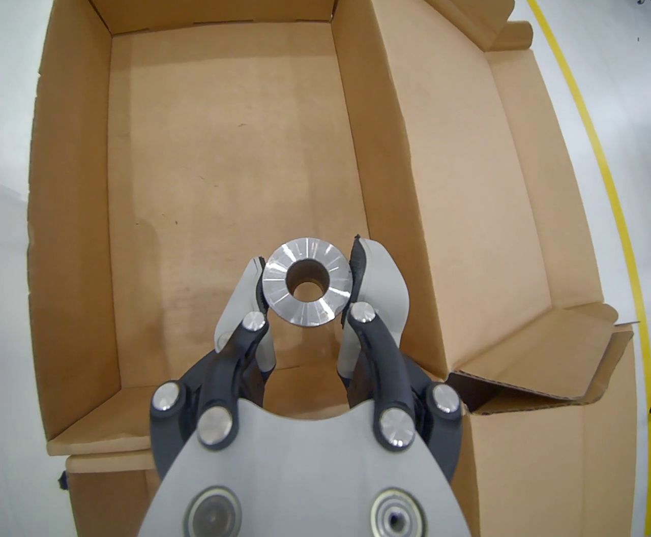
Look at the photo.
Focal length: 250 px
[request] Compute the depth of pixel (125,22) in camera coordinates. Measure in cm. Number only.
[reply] 18.7
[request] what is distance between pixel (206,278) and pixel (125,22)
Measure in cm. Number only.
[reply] 23.5
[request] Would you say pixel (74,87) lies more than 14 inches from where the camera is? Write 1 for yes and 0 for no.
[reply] 0
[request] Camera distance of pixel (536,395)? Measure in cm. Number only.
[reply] 11.8
